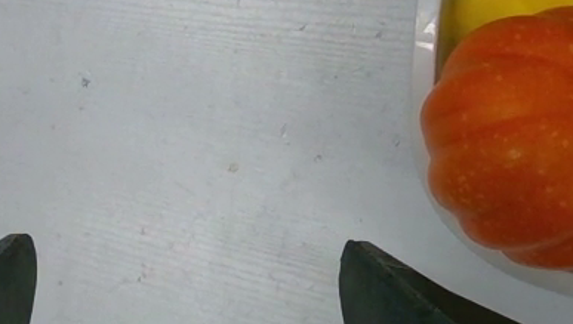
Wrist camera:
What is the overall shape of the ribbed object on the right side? Rounded, with bulging segments
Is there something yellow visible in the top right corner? Yes, part of something yellow is visible there.
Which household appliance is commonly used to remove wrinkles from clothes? An iron
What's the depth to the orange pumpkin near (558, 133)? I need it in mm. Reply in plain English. From the lens, the orange pumpkin near (558, 133) is about 187 millimeters away.
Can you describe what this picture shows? A ribbed orange pumpkin and part of something yellow sit in a white container at the right of a pale, scuffed surface, with dark gripper fingers at the bottom.
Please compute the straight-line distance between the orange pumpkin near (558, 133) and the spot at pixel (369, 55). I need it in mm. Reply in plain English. Measured point to point, the orange pumpkin near (558, 133) and the spot at pixel (369, 55) are 141 millimeters apart.
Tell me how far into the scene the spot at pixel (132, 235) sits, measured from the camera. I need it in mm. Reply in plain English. The depth of the spot at pixel (132, 235) is 344 millimeters.
